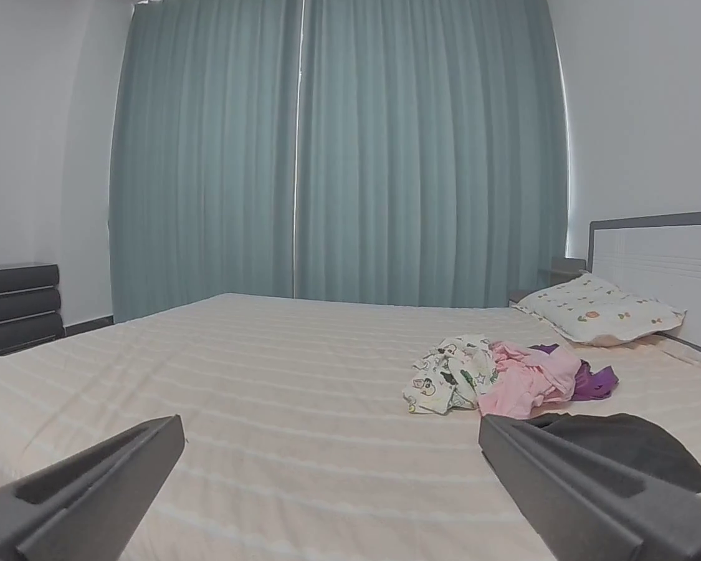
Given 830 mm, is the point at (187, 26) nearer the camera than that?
No

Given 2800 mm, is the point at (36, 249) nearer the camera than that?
Yes

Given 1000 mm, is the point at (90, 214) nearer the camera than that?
No

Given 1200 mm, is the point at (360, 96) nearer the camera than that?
No

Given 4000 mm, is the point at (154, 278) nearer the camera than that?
Yes

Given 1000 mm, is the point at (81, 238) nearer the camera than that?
No

